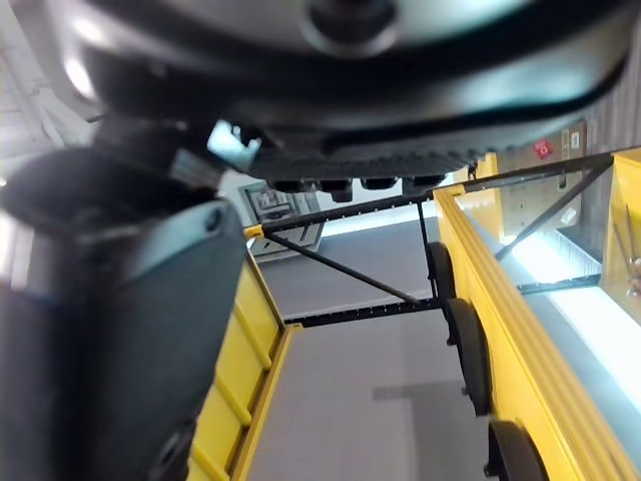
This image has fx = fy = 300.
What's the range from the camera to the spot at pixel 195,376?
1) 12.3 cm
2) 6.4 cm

2)

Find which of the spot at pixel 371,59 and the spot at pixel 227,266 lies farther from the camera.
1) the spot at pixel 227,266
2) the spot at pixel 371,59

1)

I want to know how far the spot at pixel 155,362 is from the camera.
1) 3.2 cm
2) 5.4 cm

2)

